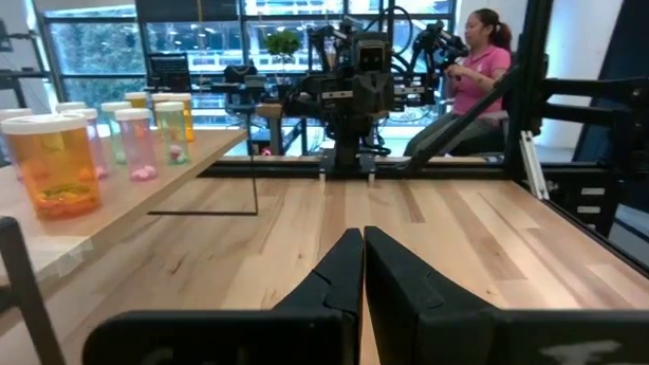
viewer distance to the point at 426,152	29.1 inches
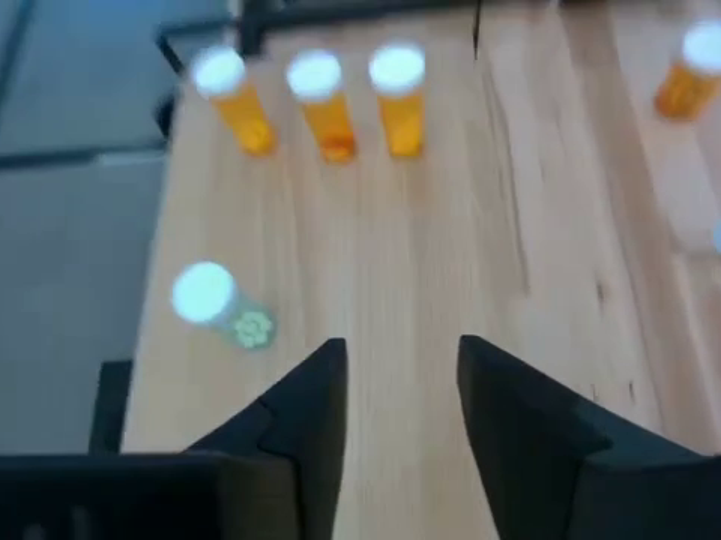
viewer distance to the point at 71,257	57.2 inches
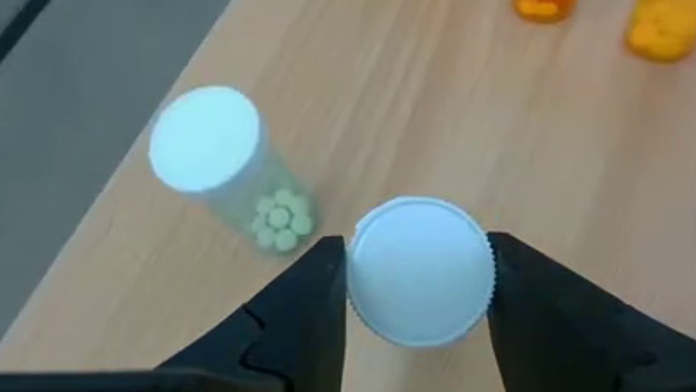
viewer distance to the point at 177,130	5.0 inches
